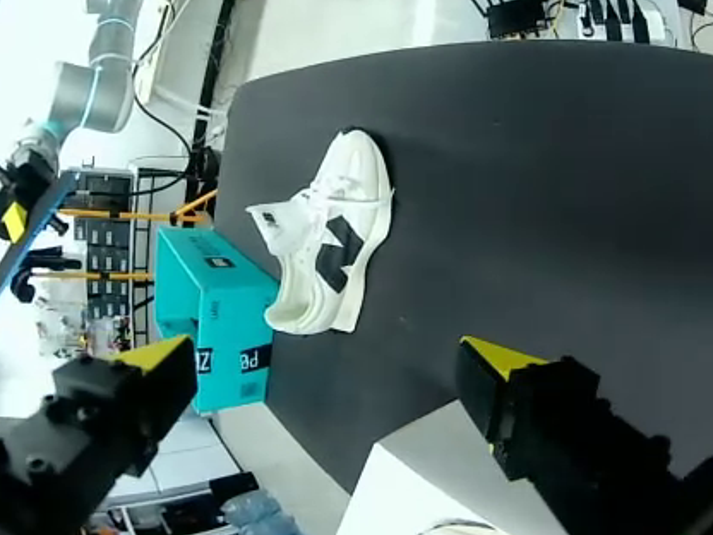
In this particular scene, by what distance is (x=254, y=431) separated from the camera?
253.3 cm

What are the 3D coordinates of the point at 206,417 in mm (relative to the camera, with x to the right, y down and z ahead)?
(-1463, 1579, 3222)

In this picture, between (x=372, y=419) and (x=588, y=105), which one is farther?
(x=372, y=419)

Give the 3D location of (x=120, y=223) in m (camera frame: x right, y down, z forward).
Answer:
(-1.901, -0.295, 2.461)

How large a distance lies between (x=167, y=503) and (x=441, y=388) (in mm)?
3000

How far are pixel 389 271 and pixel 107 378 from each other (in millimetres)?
415

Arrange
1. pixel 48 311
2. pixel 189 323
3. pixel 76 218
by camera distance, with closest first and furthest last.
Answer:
pixel 189 323
pixel 76 218
pixel 48 311

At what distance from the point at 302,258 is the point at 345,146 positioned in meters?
0.151

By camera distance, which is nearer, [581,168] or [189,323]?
[581,168]

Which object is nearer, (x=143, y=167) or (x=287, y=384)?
(x=287, y=384)

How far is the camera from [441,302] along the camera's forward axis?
1.354 ft

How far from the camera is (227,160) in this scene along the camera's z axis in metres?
0.854

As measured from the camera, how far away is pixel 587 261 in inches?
11.28

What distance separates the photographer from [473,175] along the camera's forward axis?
0.369 m

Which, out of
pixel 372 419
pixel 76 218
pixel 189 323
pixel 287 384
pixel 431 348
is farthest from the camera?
pixel 76 218

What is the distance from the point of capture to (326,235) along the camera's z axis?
44.4 cm

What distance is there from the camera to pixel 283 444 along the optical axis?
2215mm

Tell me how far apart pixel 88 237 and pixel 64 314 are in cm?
104.2

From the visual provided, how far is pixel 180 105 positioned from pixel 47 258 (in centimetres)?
183.8

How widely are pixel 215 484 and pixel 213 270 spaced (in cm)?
271.4

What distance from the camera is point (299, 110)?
1.994ft

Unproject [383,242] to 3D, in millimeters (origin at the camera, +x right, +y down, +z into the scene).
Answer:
(35, -33, 475)

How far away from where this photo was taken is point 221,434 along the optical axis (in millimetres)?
3091
